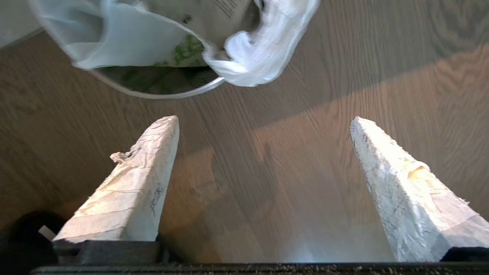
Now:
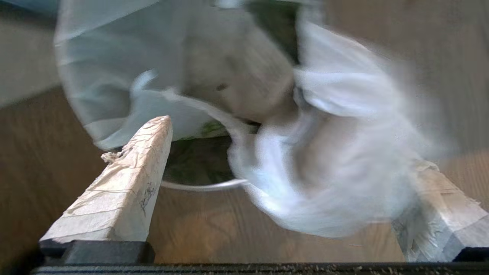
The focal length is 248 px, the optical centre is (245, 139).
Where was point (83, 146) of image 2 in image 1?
[53, 108]
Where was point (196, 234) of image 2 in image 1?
[183, 177]
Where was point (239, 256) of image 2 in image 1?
[225, 190]
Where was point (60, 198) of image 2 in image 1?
[40, 164]
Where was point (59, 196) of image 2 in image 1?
[39, 163]
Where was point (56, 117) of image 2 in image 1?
[15, 81]
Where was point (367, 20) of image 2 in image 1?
out of view
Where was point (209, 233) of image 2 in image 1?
[195, 175]
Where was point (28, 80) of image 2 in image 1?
out of view
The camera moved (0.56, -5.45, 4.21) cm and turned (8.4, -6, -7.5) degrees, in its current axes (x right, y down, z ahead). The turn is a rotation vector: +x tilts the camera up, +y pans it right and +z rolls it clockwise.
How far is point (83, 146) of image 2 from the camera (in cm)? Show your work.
Match in image 1: (53, 108)
Lens distortion: small
With the camera's turn undone = (53, 108) rotated by (-8.4, 6, 7.5) degrees = (97, 124)
Parallax in y = 124 - 146 = -22 px
Pixels from centre = 124 - 139 = -15 px
Depth = (focal length · move down - pixels from centre · move ahead) / parallax = (248 · (-5.45) - (-15) · 4.21) / (-22) = (-1351.6 - (-63.15)) / (-22) = -1288.45 / (-22) = 58.6 cm
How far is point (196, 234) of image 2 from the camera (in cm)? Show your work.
Match in image 1: (183, 177)
Lens distortion: small
With the camera's turn undone = (183, 177) rotated by (-8.4, 6, 7.5) degrees = (202, 207)
Parallax in y = 207 - 234 = -27 px
Pixels from centre = 207 - 139 = 68 px
Depth = (focal length · move down - pixels from centre · move ahead) / parallax = (248 · (-5.45) - 68 · 4.21) / (-27) = (-1351.6 - 286.28) / (-27) = -1637.88 / (-27) = 60.7 cm
